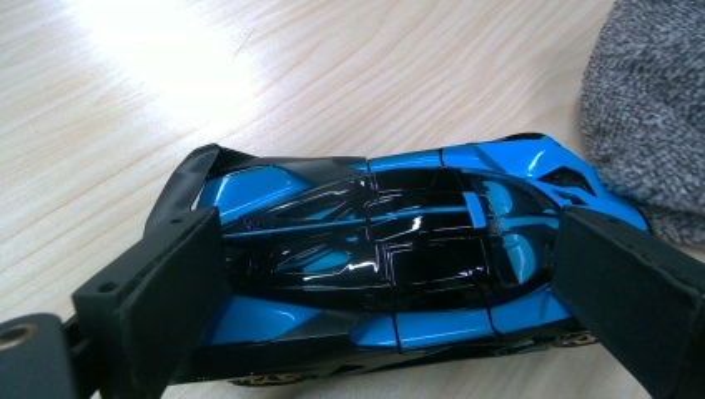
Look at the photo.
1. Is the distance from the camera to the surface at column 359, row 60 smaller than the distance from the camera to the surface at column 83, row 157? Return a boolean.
False
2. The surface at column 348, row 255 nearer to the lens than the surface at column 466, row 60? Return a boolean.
True
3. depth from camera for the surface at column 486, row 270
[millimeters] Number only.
99
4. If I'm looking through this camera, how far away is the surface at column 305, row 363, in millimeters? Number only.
80
